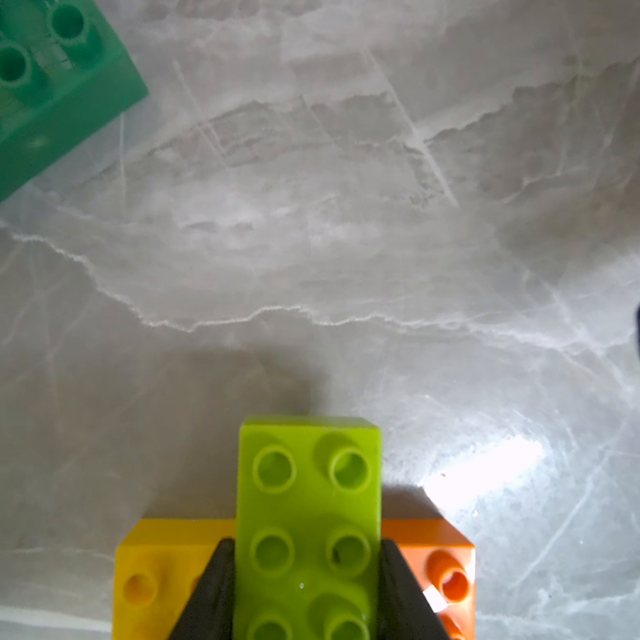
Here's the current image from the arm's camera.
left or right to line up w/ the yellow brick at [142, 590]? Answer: That's left.
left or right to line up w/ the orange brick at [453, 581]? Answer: That's right.
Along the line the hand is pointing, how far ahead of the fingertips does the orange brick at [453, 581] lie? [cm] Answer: It's 0.6 centimeters.
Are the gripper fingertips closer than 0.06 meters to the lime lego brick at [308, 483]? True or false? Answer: True.
